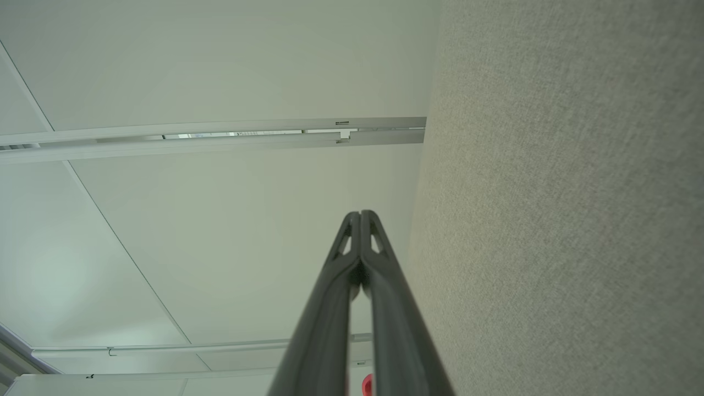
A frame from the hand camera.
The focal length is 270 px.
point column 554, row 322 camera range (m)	0.16
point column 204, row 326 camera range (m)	1.14
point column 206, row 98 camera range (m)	0.66
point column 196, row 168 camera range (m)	0.76
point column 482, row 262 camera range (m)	0.24
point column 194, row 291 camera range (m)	1.02
